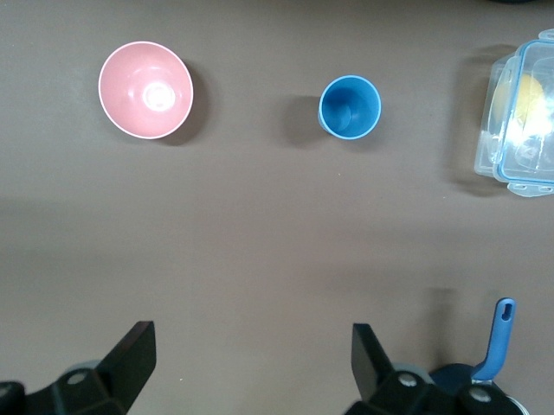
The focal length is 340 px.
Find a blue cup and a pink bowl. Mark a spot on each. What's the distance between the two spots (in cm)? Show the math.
Blue cup: at (349, 114), depth ~ 54.6 cm
Pink bowl: at (144, 82), depth ~ 51.6 cm
Gap in the image plane ~ 32.5 cm
Depth gap = 54.6 - 51.6 = 3.0 cm
Distance = sqrt(gap in the image plane**2 + depth gap**2) = sqrt(32.5**2 + 3.0**2) = 32.6 cm
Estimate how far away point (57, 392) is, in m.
0.098
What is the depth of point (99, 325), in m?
0.599
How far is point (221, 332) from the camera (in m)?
0.611
